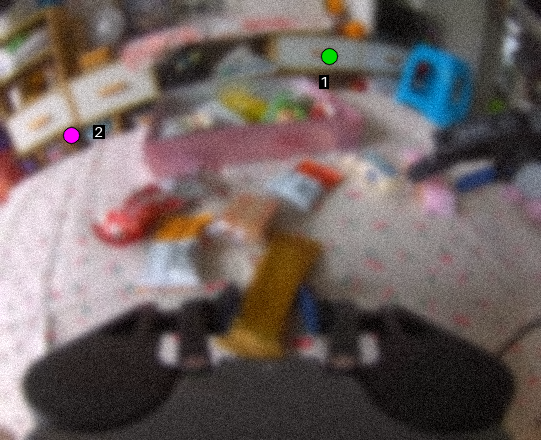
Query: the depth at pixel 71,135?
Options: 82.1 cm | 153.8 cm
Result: 82.1 cm
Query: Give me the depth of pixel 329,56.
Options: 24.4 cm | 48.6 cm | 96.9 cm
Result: 96.9 cm
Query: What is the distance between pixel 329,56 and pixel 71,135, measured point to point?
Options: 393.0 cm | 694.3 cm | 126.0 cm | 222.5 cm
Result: 126.0 cm
